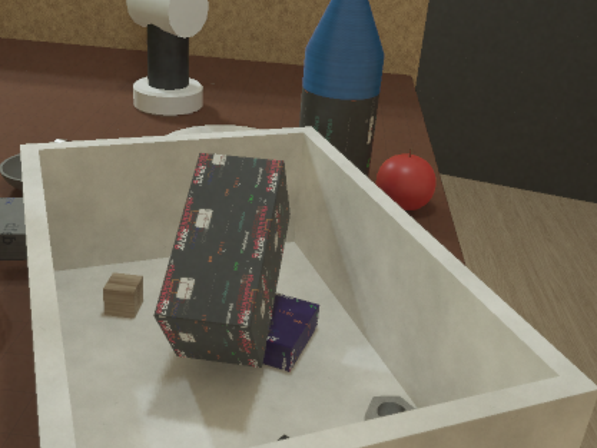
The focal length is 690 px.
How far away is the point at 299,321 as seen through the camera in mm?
534

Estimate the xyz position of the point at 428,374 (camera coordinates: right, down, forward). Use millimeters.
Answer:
(89, 102, 472)

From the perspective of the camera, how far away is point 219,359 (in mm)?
502

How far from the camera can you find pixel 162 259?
642 millimetres

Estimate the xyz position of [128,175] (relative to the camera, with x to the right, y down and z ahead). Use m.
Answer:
(-0.148, -0.042, 0.594)

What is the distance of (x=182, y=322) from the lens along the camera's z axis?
1.468 feet

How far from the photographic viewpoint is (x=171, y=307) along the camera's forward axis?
44.7 centimetres

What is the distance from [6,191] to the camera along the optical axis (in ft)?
2.456

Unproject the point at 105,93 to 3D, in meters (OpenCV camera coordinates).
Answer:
(-0.304, -0.205, 1.071)

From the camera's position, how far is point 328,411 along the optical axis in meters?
0.482

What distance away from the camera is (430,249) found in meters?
0.457

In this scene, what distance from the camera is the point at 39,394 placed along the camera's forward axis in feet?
1.019
